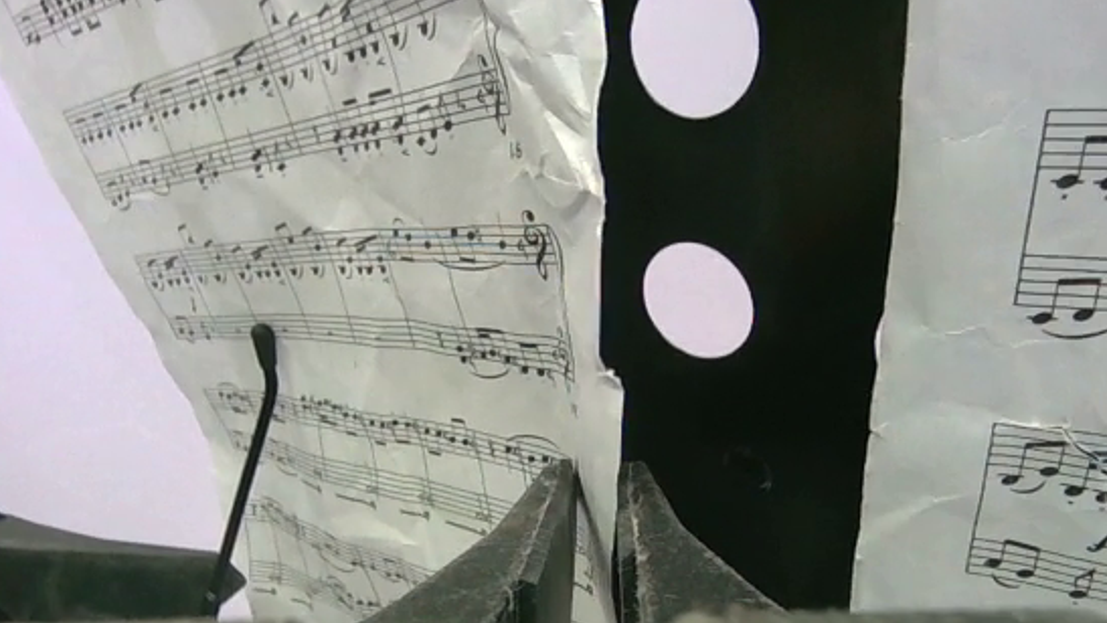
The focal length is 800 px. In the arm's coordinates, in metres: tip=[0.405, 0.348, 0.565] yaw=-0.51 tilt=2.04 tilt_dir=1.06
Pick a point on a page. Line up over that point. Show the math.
Page: pixel (308, 104)
Where the gripper would land: (598, 549)
Error right in the image ~ -0.060 m
Error up in the image ~ 0.046 m
Image right, in the arm's axes = (cos(yaw), sin(yaw)) = (cos(-0.51), sin(-0.51)) = (0.873, -0.488)
Image up, in the arm's axes = (-sin(yaw), cos(yaw)) = (0.488, 0.873)
Move = error right * image right + error up * image up = -0.060 * (0.873, -0.488) + 0.046 * (0.488, 0.873) = (-0.030, 0.069) m
Target = tip + move = (0.405, 0.348) + (-0.030, 0.069) = (0.375, 0.417) m
Distance to move = sqrt((-0.030)**2 + 0.069**2) = 0.075 m
Lined up already (within 0.02 m)? 0.075 >= 0.02, so no
